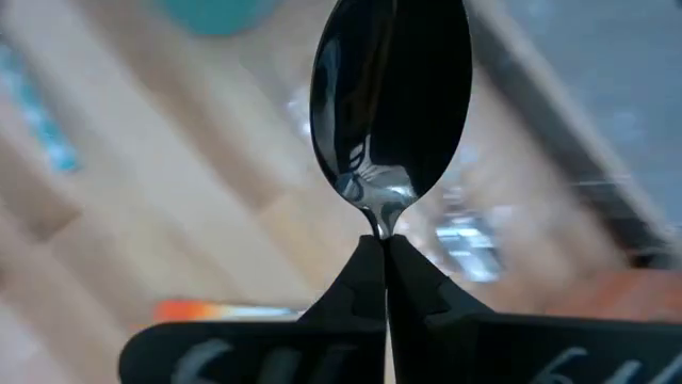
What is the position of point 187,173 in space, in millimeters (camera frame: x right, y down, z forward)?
(-120, -15, 259)

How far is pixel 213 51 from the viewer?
263 mm

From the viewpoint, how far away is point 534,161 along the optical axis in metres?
0.286

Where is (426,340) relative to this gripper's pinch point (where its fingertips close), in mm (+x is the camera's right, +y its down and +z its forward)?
(3, 7, -50)

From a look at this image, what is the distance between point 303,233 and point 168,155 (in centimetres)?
11.7

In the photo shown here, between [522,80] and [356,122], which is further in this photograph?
[522,80]

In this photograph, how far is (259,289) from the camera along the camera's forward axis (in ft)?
0.864

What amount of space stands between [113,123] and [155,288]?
127mm

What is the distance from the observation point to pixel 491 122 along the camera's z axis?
11.12 inches

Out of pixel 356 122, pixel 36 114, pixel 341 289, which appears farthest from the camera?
pixel 36 114

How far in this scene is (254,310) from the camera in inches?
10.32

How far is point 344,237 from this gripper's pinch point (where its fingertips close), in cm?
16.3

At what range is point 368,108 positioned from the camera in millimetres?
99

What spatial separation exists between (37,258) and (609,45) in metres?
0.484

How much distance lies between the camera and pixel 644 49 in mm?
297

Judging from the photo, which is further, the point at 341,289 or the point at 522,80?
the point at 522,80

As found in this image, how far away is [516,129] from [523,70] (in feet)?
0.151

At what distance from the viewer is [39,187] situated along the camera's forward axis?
248mm

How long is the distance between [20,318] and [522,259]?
0.383 metres

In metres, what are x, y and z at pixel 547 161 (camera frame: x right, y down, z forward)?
(0.169, -0.027, 0.287)

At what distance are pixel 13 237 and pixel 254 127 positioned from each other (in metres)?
0.189

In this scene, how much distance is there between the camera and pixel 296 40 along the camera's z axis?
269mm

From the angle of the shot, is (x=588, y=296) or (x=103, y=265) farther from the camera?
(x=588, y=296)

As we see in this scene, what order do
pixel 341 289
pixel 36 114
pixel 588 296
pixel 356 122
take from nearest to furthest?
pixel 341 289 → pixel 356 122 → pixel 36 114 → pixel 588 296

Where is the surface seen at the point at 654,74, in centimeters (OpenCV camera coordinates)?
(26.8, -10.4, 29.7)

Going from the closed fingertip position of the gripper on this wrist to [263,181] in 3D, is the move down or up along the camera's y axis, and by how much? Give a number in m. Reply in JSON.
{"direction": "up", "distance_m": 0.028}

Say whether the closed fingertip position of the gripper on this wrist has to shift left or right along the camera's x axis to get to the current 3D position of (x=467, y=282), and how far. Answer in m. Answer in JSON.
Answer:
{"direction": "right", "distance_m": 0.088}
